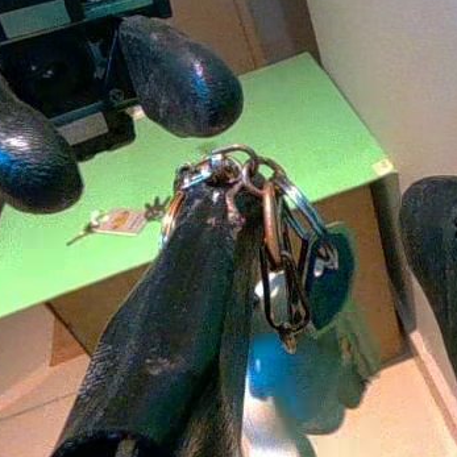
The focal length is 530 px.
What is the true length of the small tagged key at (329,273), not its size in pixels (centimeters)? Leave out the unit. 2.2
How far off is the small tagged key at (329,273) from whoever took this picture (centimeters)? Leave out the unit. 11.1
